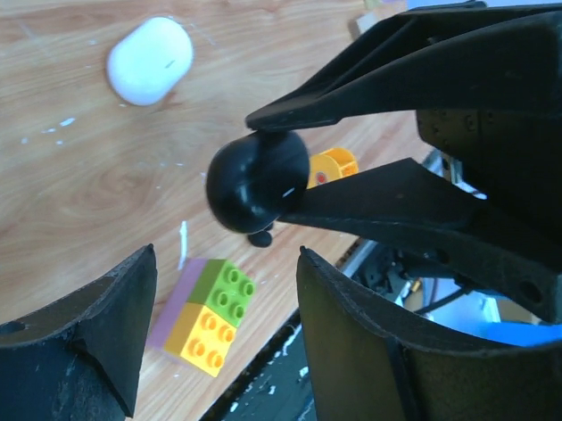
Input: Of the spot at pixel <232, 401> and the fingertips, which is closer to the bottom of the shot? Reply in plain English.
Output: The spot at pixel <232, 401> is closer to the bottom edge than the fingertips.
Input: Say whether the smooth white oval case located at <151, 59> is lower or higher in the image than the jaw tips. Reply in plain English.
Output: The smooth white oval case located at <151, 59> is higher in the image.
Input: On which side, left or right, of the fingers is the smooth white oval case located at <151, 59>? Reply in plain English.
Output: The smooth white oval case located at <151, 59> lies to the gripper's left.
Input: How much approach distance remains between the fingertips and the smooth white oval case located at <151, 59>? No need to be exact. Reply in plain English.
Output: Ignoring sideways offset, the smooth white oval case located at <151, 59> is ahead of the fingertips along the gripper's pointing direction by 137 mm.
